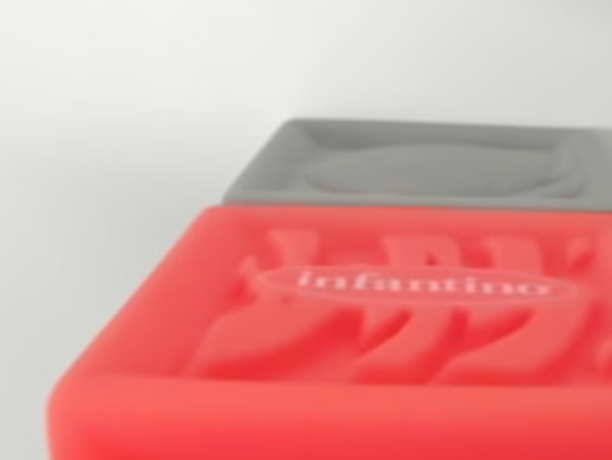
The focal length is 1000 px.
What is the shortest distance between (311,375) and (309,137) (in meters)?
0.087

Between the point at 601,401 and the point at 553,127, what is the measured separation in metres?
0.098

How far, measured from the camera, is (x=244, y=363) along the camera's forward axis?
85 millimetres

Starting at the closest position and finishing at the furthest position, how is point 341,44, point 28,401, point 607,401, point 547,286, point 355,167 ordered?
point 607,401, point 547,286, point 355,167, point 341,44, point 28,401

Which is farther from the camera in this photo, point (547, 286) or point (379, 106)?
point (379, 106)

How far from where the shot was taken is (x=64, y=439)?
78mm

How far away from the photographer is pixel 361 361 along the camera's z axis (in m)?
0.085

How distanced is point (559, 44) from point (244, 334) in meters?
0.097

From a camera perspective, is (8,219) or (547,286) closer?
(547,286)

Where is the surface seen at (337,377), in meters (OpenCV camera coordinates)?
(0.003, 0.012, 0.085)

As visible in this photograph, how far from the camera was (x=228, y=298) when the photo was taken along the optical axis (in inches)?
3.89

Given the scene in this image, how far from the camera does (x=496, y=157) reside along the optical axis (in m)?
0.158

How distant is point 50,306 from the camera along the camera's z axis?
7.37 inches

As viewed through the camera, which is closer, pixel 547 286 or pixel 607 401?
pixel 607 401

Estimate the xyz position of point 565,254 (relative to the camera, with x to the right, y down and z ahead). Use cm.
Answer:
(2.9, 0.3, 11.1)

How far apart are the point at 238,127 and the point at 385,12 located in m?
0.032

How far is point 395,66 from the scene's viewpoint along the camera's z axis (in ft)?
0.552

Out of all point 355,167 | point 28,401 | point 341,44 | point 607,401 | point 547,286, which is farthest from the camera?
point 28,401

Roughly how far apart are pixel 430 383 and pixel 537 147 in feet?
0.299

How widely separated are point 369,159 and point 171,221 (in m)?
0.043

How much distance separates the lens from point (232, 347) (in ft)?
0.286

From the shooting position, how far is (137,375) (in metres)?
0.082

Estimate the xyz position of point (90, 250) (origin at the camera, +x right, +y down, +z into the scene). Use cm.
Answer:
(-3.8, 0.4, 18.4)
